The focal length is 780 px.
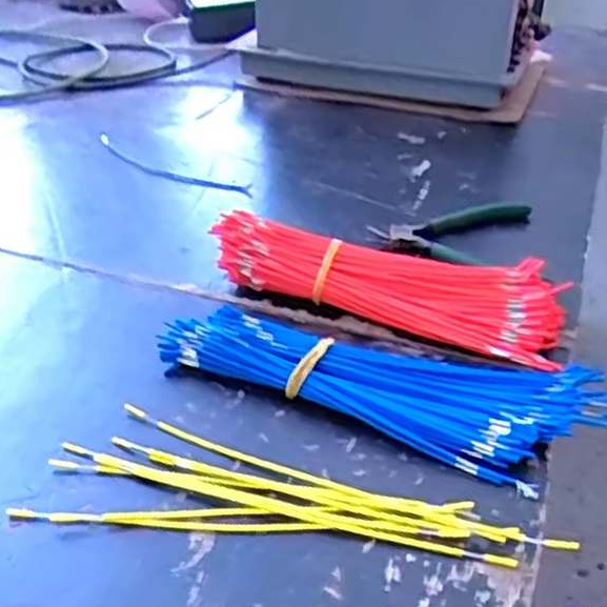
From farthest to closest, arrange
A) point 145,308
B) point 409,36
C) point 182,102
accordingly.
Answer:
point 409,36, point 182,102, point 145,308

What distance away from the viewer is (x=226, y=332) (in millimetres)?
502

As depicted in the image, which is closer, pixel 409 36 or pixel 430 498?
pixel 430 498

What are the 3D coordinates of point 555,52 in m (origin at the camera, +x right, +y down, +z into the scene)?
(0.333, -0.331, 1.034)

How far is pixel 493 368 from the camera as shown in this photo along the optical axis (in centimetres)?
49.2

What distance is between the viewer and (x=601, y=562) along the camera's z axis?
104.5cm

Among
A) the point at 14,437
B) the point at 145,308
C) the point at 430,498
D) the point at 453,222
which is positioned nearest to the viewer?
the point at 430,498

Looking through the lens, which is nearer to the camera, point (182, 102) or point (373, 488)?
point (373, 488)

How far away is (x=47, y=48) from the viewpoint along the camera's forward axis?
106.2 centimetres

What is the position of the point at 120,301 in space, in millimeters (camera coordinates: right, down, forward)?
(-132, -1, 574)

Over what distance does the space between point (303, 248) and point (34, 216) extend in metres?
0.253

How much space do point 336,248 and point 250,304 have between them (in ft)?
0.240

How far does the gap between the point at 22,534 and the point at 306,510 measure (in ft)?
0.475

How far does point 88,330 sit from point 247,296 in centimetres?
11.3

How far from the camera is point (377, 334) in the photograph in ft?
1.773

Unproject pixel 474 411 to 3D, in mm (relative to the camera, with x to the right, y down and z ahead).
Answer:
(100, 63, 451)

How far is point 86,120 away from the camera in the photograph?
850 mm

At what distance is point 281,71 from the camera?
957 millimetres

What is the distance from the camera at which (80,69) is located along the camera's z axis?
3.291ft

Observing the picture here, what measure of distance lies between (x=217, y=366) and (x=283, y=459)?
3.39 inches

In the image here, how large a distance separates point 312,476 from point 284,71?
2.127 ft

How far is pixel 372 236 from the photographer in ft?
2.115

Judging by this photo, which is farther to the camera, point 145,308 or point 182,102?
point 182,102
